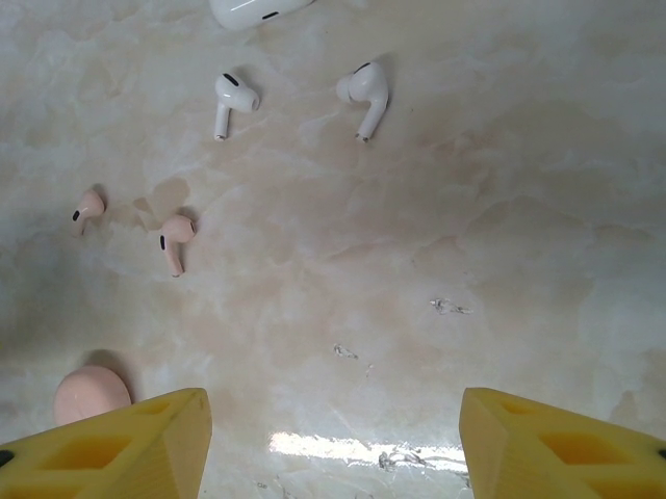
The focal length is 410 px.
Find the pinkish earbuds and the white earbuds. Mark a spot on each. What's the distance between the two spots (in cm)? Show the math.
Pinkish earbuds: at (88, 206), depth ≈ 23.5 cm
White earbuds: at (234, 99), depth ≈ 20.0 cm
Offset in the image plane ≈ 10.5 cm
Depth offset = 23.5 − 20.0 = 3.5 cm
Straight-line distance = √(offset in the image plane² + depth offset²) = √(10.5² + 3.5²) = 11.1 cm
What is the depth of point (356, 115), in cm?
19.0
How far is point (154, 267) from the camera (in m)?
0.23
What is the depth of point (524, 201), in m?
0.17
